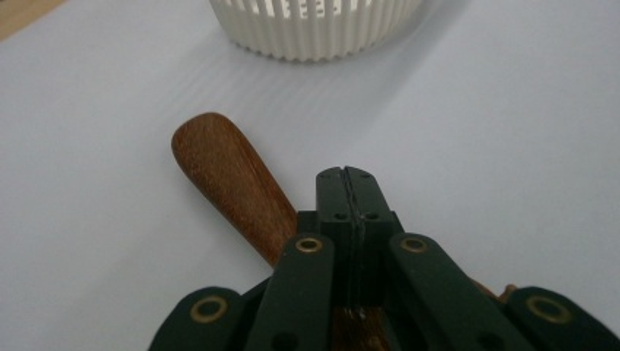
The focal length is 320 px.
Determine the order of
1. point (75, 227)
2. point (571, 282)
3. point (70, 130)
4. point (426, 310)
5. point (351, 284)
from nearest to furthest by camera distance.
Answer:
point (426, 310), point (351, 284), point (571, 282), point (75, 227), point (70, 130)

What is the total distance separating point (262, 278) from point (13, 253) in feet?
0.367

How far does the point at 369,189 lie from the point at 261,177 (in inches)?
2.17

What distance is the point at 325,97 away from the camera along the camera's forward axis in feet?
0.544

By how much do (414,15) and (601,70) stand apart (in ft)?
0.328

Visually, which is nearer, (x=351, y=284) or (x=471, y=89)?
(x=351, y=284)

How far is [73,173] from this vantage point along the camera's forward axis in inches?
6.13

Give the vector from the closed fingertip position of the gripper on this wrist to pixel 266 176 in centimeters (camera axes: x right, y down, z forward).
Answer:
(-2.8, -0.7, 1.8)

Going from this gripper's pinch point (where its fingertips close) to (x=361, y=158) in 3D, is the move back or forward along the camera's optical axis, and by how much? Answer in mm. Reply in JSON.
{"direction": "forward", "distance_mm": 33}

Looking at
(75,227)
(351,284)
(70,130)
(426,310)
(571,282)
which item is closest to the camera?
(426,310)

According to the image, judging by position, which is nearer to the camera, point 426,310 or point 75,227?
point 426,310

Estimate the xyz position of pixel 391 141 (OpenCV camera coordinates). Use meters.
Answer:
(0.038, -0.016, 0.150)

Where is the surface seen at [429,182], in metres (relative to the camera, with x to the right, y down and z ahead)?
(0.052, 0.003, 0.139)

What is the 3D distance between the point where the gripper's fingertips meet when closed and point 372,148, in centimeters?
4.5

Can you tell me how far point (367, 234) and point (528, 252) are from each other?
8.6 centimetres

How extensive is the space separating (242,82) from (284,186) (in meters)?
0.070

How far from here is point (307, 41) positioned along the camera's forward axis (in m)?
0.162

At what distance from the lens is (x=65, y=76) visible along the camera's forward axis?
0.189 m

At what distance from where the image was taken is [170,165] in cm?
15.3

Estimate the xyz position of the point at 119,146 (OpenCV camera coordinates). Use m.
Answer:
(-0.098, -0.015, 0.161)

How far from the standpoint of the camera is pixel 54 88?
0.185 m

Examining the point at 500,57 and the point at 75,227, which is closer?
the point at 75,227

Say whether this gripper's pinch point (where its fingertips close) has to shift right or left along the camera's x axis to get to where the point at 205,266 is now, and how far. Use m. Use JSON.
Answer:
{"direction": "left", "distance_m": 0.052}

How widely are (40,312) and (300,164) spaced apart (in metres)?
0.121

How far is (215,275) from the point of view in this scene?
0.127m

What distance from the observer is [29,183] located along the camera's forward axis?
0.155m

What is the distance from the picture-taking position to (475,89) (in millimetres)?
160
